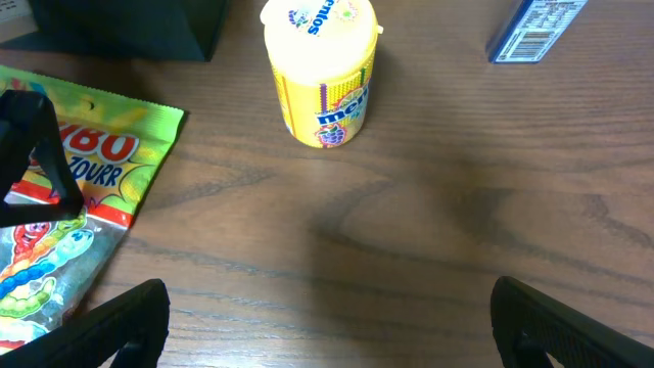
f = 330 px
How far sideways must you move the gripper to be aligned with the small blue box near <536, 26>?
14.0 cm right.
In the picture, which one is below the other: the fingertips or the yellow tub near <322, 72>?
The fingertips.
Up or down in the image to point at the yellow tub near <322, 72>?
Up.
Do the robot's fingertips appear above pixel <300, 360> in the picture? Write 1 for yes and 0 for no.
1.
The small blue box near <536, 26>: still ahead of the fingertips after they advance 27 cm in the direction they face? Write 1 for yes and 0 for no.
0
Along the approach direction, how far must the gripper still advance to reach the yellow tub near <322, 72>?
9.2 cm.
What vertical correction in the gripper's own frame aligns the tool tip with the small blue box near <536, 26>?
7.5 cm up.
